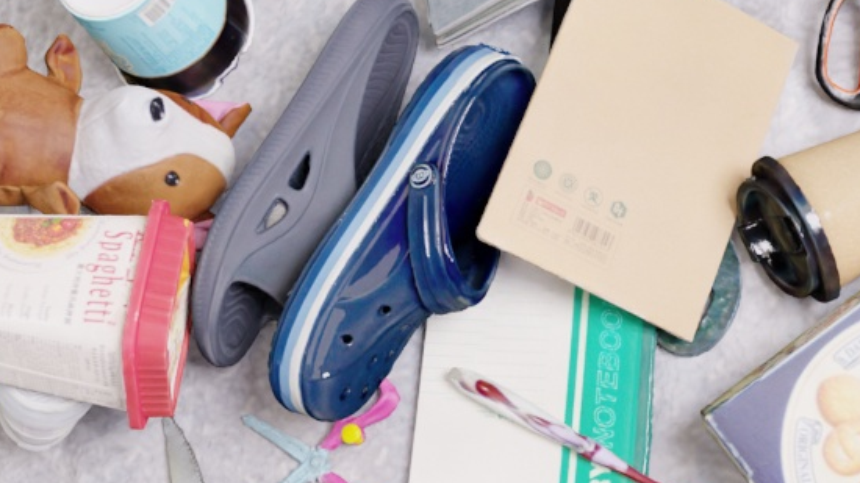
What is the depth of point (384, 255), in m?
0.816
